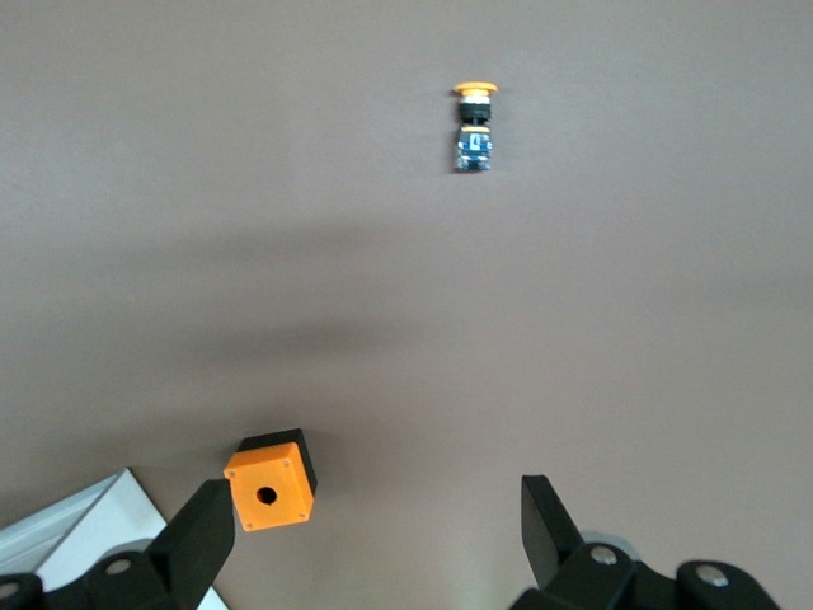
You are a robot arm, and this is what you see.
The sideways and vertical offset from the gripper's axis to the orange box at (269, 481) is 13cm to the left and 16cm down.
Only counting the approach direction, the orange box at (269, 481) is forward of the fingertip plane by 33cm.
